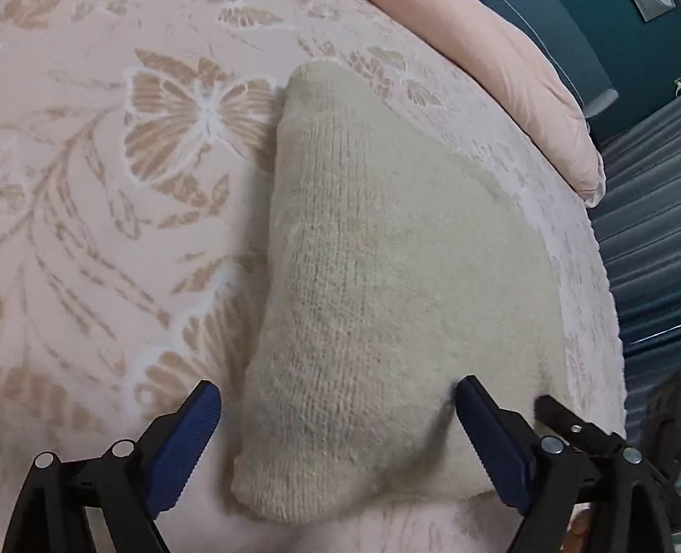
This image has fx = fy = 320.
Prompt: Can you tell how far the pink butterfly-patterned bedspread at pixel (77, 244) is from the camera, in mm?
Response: 106 mm

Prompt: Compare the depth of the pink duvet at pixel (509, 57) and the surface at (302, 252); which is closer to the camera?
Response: the surface at (302, 252)

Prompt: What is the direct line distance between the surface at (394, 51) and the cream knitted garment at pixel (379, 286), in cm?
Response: 49 cm

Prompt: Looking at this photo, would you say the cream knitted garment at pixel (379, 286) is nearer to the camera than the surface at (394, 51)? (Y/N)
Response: Y

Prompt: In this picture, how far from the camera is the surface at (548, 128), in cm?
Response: 87 cm

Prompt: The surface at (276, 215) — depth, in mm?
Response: 138 mm

